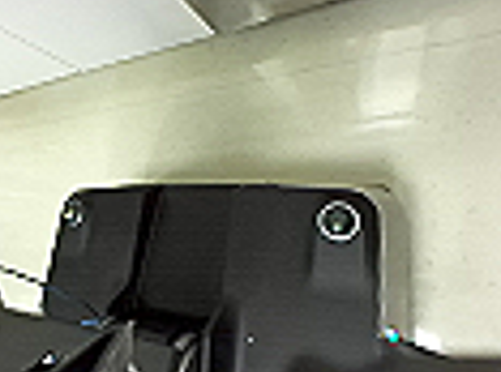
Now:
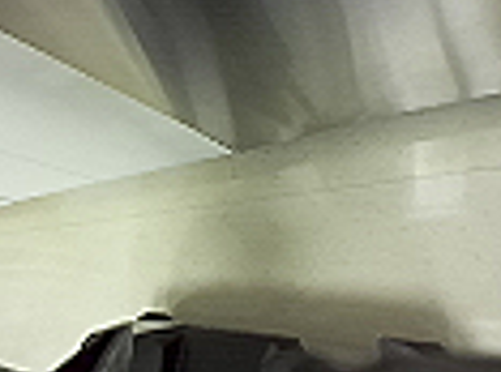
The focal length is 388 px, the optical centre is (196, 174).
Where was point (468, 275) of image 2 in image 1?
[417, 138]
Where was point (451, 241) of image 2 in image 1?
[406, 110]
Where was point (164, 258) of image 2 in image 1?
[143, 144]
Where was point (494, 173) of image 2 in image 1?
[450, 48]
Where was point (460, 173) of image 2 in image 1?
[420, 49]
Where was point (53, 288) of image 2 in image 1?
[31, 181]
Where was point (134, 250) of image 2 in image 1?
[114, 138]
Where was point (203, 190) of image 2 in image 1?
[183, 78]
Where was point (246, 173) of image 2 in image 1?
[226, 59]
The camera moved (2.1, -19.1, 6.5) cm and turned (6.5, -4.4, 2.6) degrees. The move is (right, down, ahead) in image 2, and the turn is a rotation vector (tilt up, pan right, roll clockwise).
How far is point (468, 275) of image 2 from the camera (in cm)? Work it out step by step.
Match in image 1: (417, 138)
Lens distortion: small
Without the rotation = (417, 138) rotated by (-6.5, 4.4, -2.6) degrees = (456, 170)
Disparity in y = 170 - 275 = -105 px
Pixels from centre = 170 - 174 = -4 px
Depth = (focal length * move down - pixels from centre * move ahead) / disparity = (388 * (-19.1) - (-4) * 6.5) / (-105) = (-7410.8 - (-26)) / (-105) = -7384.8 / (-105) = 70.3 cm
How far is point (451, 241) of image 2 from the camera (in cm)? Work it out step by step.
Match in image 1: (406, 110)
Lens distortion: small
Without the rotation = (406, 110) rotated by (-6.5, 4.4, -2.6) degrees = (441, 142)
Disparity in y = 142 - 241 = -99 px
Pixels from centre = 142 - 174 = -32 px
Depth = (focal length * move down - pixels from centre * move ahead) / disparity = (388 * (-19.1) - (-32) * 6.5) / (-99) = (-7410.8 - (-208)) / (-99) = -7202.8 / (-99) = 72.8 cm
